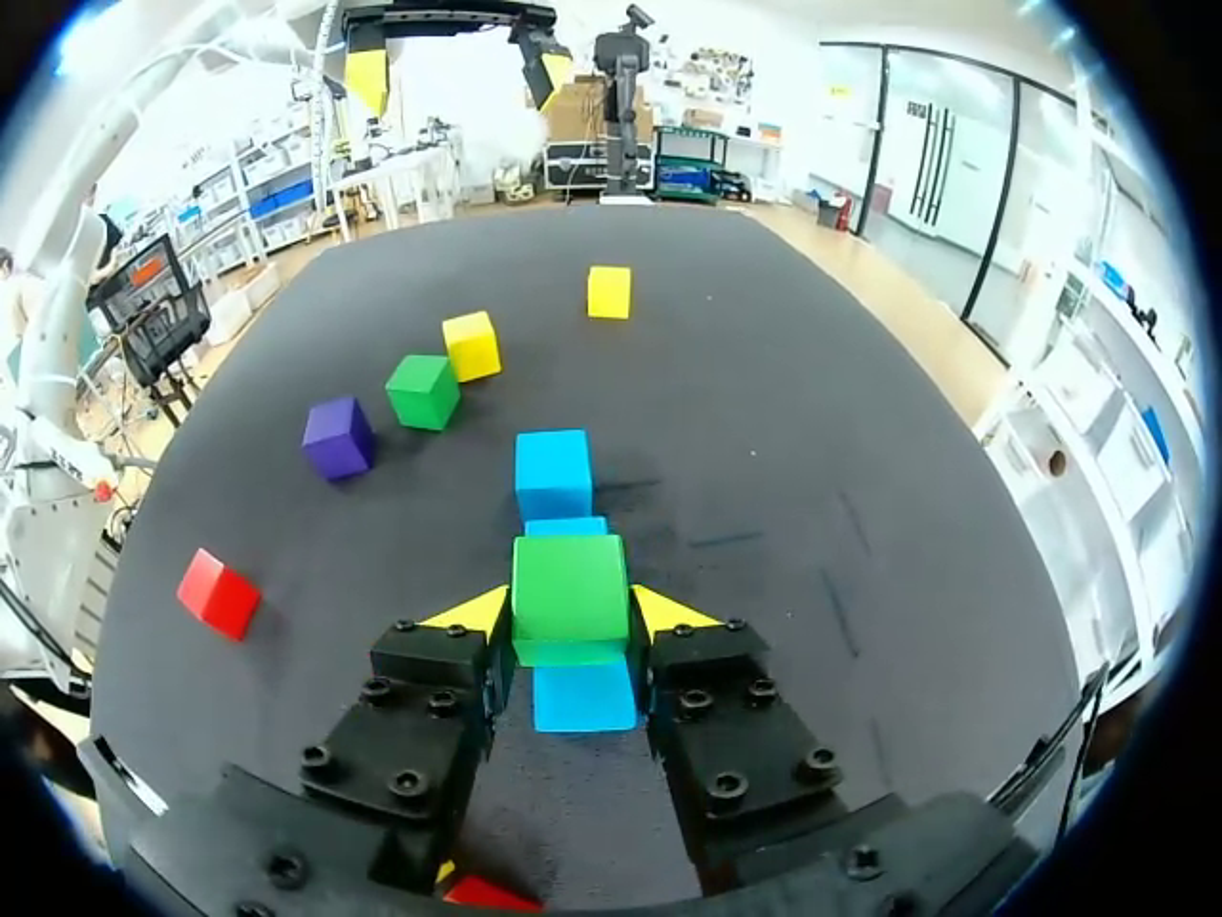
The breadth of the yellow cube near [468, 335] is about 3cm.
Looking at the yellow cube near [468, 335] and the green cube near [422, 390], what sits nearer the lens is the green cube.
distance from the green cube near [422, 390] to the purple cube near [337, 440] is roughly 5cm
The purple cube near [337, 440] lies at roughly 18cm from the camera.
